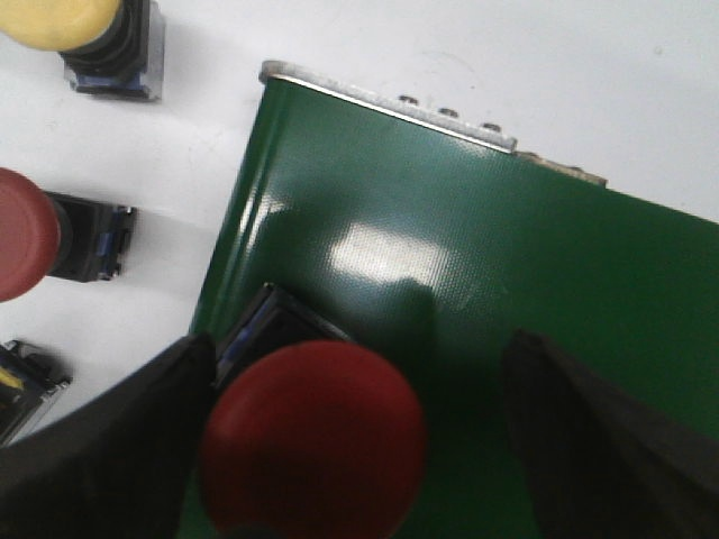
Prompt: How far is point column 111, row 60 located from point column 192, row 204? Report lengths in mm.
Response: 64

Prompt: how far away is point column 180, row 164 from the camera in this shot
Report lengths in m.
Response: 0.230

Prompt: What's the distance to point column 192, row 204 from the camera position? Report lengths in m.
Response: 0.231

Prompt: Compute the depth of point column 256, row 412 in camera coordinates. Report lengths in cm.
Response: 10.3

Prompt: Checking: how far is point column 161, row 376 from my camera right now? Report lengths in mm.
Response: 104

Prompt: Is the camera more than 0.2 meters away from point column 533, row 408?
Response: no

